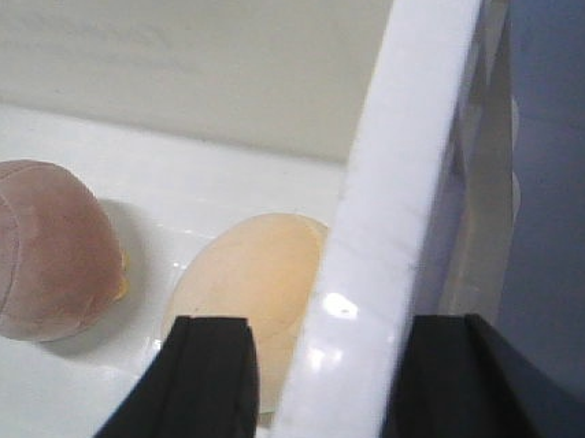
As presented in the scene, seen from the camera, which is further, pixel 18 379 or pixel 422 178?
pixel 18 379

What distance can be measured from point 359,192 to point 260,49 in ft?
0.66

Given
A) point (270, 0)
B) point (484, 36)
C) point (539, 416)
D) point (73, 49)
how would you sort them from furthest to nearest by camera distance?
point (73, 49), point (270, 0), point (484, 36), point (539, 416)

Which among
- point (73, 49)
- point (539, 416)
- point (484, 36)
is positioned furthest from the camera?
point (73, 49)

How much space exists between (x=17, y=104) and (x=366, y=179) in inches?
15.25

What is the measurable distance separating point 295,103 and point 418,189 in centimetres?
22.5

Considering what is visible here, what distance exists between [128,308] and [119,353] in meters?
0.02

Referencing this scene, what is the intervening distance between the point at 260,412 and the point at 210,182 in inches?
5.58

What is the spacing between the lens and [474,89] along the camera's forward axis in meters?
0.14

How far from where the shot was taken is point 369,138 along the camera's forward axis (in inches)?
3.98

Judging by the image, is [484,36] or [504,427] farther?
[484,36]

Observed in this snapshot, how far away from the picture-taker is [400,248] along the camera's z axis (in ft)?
0.31

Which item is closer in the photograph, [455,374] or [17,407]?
[455,374]

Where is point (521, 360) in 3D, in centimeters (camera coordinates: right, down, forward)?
(3.2, 2.0, 9.6)

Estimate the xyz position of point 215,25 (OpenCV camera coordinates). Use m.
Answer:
(-0.031, -0.080, 0.279)

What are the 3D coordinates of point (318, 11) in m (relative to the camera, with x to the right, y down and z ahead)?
(0.010, -0.077, 0.249)

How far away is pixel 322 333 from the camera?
0.09m

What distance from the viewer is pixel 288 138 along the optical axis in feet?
1.15

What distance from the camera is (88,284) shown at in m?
0.32

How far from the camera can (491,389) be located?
0.09 metres

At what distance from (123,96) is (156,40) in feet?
0.24

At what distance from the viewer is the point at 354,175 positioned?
0.326ft

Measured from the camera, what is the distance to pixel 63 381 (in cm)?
36.1
